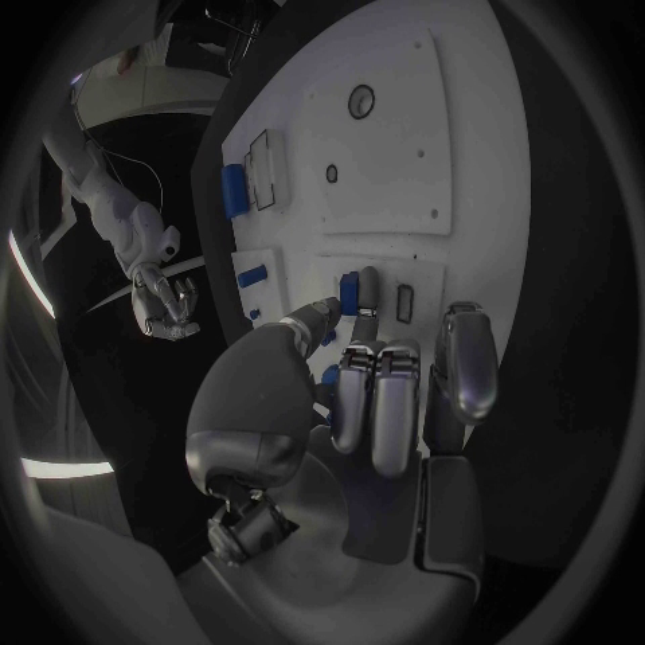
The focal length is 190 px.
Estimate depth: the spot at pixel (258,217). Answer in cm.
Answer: 23.0 centimeters
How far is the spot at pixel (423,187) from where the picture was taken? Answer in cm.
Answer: 9.1 centimeters
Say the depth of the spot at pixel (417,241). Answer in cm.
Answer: 11.2 centimeters
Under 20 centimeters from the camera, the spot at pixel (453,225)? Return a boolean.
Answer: true
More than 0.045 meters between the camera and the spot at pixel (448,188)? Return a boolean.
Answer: true
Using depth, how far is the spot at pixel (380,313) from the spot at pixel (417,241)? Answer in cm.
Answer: 5.3 centimeters
